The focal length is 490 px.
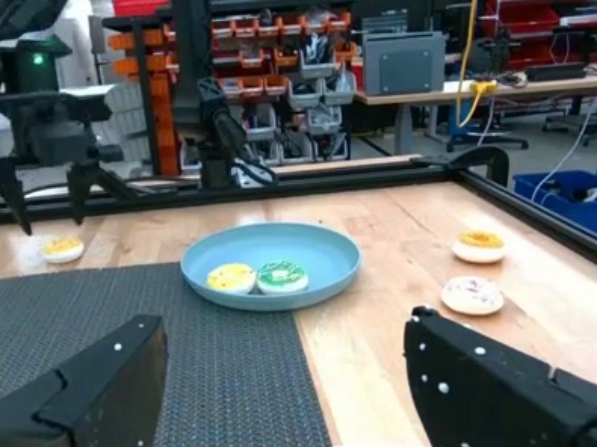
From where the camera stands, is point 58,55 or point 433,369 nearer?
point 433,369

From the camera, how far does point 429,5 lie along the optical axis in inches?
156.71

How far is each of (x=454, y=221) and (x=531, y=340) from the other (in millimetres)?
254

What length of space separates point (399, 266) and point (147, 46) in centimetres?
207.5

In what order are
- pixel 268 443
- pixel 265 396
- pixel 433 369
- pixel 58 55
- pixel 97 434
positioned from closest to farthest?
pixel 97 434 < pixel 433 369 < pixel 268 443 < pixel 265 396 < pixel 58 55

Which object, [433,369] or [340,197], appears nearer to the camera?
[433,369]

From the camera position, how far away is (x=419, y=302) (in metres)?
0.443

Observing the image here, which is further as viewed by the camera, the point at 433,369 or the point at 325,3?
the point at 325,3

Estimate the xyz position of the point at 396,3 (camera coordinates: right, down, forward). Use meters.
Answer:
(0.734, -1.683, 3.942)

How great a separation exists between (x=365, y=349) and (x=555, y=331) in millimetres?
147

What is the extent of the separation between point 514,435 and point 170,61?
2364 mm

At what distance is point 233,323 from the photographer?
413 mm

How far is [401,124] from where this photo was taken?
2624mm

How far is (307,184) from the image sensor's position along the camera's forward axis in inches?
29.38

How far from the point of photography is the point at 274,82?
2.435m

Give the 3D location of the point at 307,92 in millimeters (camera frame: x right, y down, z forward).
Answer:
(34, -642, 2473)

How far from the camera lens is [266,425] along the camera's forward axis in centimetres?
30.3

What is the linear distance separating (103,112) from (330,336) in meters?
0.356

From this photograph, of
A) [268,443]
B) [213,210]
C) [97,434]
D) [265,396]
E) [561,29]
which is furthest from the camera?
[561,29]

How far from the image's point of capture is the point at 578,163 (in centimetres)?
355.5

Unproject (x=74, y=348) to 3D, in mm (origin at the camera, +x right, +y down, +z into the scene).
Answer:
(-185, 103, 383)

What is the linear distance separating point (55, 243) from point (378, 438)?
463 mm

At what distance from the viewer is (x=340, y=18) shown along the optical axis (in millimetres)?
2376
